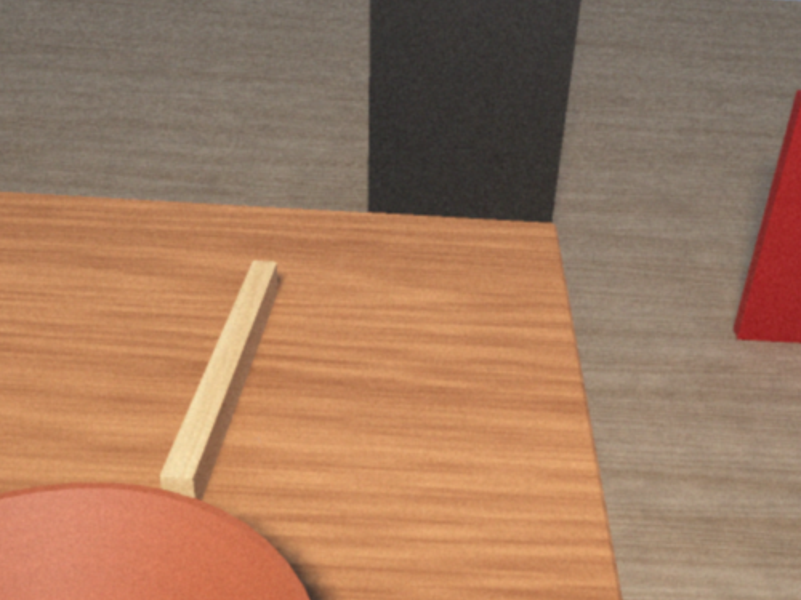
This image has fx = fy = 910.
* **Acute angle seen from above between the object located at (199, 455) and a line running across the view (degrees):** 85
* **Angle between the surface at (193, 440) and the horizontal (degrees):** 0
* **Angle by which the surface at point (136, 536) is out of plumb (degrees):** 40
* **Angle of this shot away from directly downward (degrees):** 57
